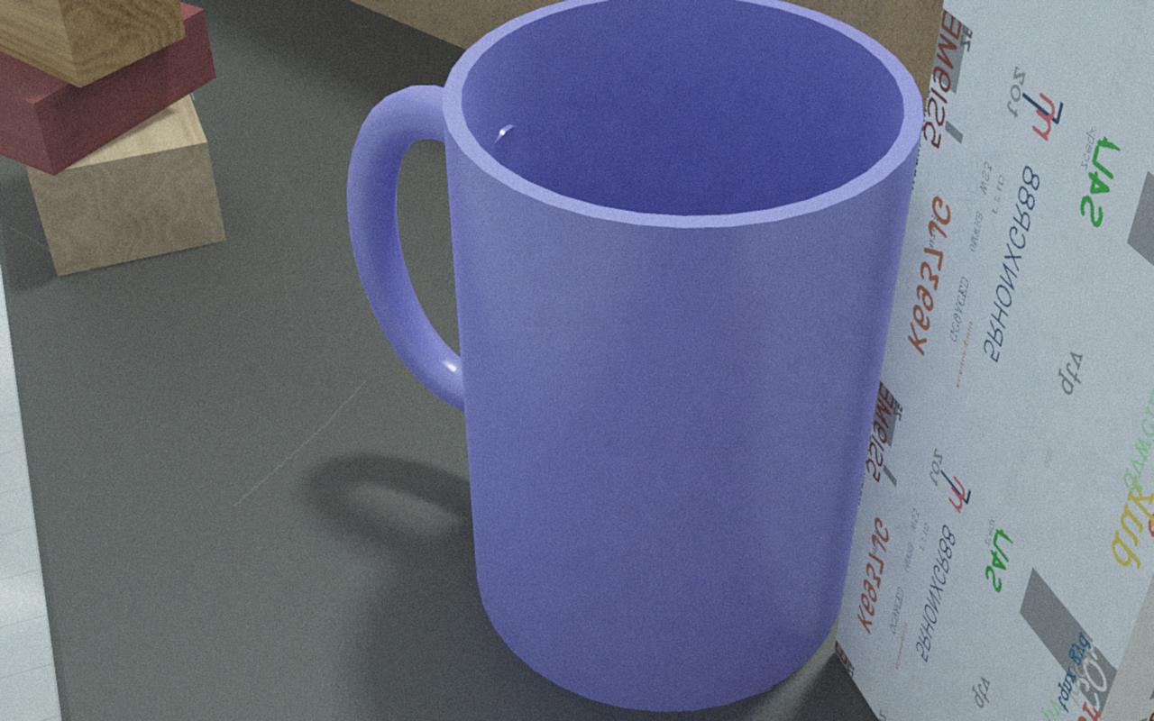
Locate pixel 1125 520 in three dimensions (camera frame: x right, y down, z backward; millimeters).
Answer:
(71, 21, -187)

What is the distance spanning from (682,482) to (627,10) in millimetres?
89

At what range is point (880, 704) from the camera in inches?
10.76

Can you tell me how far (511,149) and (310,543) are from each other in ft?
0.335

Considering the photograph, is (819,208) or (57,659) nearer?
(819,208)

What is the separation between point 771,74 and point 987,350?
8.2cm

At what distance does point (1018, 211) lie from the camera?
0.194 metres

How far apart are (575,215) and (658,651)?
0.313 ft

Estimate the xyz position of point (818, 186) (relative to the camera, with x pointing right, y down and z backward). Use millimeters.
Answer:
(46, -33, -274)

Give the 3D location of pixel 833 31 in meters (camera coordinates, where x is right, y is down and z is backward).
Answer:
(0.045, -0.058, -0.254)

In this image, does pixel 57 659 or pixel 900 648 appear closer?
pixel 900 648

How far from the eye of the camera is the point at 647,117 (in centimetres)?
28.0

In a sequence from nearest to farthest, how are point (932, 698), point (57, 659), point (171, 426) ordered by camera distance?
point (932, 698) → point (57, 659) → point (171, 426)

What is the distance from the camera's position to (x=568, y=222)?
0.211 m

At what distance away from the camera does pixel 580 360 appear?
22.7cm

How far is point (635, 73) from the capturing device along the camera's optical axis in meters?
0.274

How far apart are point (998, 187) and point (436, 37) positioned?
328mm

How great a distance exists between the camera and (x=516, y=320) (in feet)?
0.757

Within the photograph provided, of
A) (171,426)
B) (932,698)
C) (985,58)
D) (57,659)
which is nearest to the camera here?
(985,58)

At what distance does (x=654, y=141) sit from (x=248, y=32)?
0.260 metres

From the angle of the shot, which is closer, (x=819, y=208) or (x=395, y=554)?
(x=819, y=208)

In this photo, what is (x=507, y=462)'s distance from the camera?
255mm

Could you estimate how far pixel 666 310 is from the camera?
216 mm
